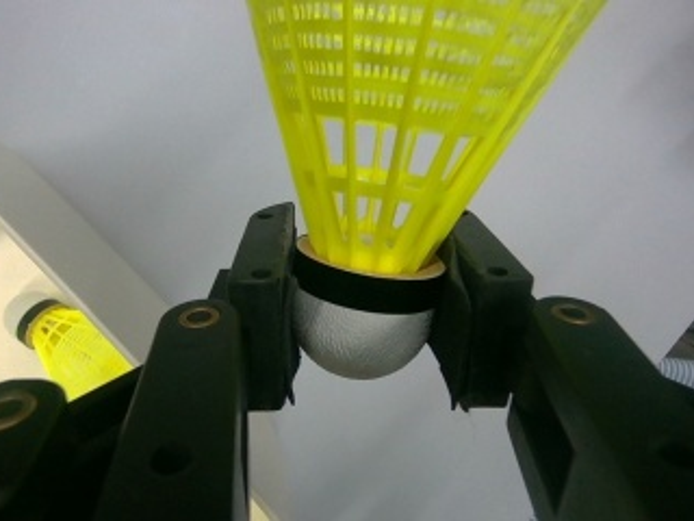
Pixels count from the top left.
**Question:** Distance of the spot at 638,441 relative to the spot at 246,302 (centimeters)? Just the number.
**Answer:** 5.7

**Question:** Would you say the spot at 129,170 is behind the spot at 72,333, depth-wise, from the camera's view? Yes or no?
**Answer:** Yes

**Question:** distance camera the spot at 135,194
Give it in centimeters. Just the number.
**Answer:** 26.6

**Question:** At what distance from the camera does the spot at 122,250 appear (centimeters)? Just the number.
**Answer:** 26.2

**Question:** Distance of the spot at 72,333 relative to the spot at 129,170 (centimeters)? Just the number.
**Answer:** 10.1

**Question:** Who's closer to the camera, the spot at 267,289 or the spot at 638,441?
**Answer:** spot at 638,441

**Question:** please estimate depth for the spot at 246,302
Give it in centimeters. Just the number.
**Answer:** 7.9

